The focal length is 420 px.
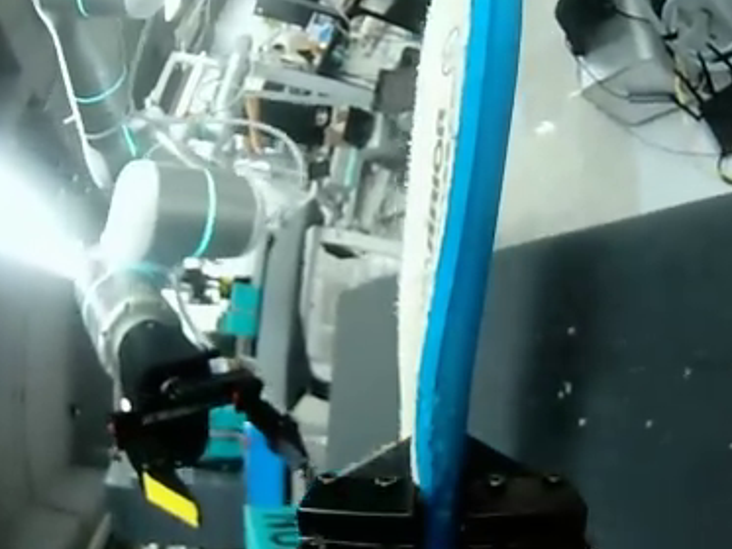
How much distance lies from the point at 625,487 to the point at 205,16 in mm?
6453

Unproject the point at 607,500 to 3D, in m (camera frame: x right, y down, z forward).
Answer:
(0.133, 0.131, 0.182)

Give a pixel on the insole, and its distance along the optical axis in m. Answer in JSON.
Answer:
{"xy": [458, 202], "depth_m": 0.069}

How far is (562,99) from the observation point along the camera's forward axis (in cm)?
125.2

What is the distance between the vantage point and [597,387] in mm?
209

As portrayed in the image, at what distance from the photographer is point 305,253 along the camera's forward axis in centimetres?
134.3

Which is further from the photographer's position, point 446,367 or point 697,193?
point 697,193

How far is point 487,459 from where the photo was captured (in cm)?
8.8

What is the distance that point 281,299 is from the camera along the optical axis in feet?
5.132

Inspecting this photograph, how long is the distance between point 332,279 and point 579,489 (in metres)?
1.225

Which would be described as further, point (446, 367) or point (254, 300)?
point (254, 300)

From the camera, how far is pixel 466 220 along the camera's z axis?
0.069 meters

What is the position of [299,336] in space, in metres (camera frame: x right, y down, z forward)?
(-0.215, 0.193, 1.300)

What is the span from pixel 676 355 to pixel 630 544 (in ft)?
0.362

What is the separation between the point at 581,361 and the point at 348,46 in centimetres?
232.5

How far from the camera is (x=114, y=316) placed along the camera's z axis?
327 mm

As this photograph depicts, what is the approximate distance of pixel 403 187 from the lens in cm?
237.4

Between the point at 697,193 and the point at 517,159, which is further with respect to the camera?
the point at 517,159
